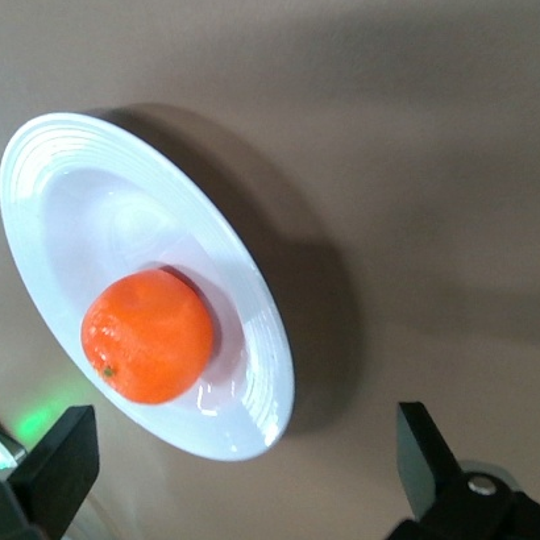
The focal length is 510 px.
Given a 0.1 m finger opening, is the orange seen at (145, 332) narrow enough?

Yep.

Compared with the orange seen at (145, 332), is the plate seen at (99, 210) down or up in the picture?

Up.

Should the plate seen at (99, 210) be moved right or left so that it lands in the horizontal middle of the photo?

Right.

